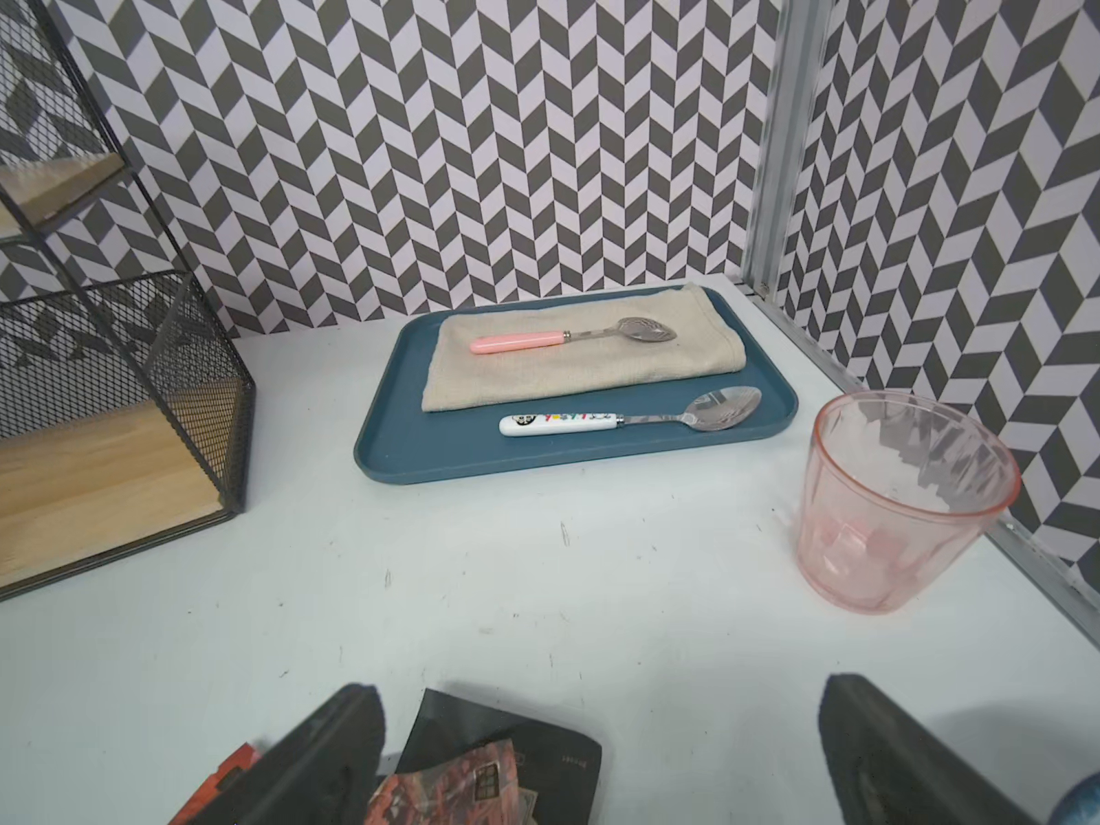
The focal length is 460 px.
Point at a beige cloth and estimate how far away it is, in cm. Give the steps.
Position in the image: (471, 379)
Endpoints: (430, 365), (727, 326)
Size in pixels = √((727 − 430)² + (365 − 326)²) = 300 px
Real size ≈ 25.1 cm
Depth = focal length × real size ÷ size in pixels = 460 × 25.1 ÷ 300 = 38.5 cm
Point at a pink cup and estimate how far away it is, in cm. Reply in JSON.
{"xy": [906, 522], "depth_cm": 17.3}
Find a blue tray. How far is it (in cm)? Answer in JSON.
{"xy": [411, 445], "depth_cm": 32.3}
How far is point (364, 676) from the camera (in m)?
0.207
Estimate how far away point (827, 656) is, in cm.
20.4
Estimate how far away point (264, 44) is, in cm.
38.2
